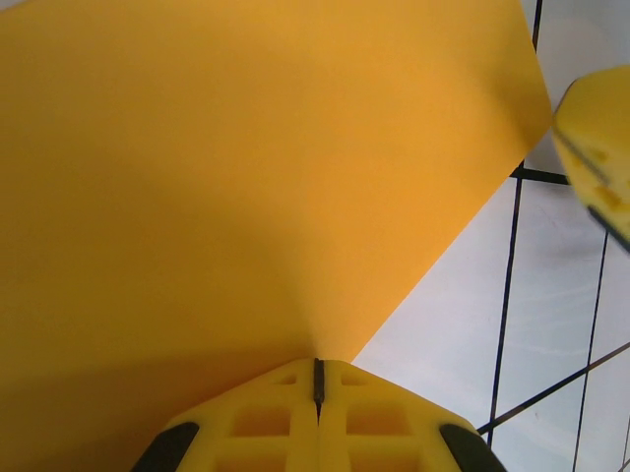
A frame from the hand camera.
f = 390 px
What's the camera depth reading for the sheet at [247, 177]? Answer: about 0.077 m
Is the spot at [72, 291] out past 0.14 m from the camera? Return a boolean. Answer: false
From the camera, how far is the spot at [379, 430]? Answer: about 0.074 m
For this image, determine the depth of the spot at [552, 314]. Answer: about 0.177 m
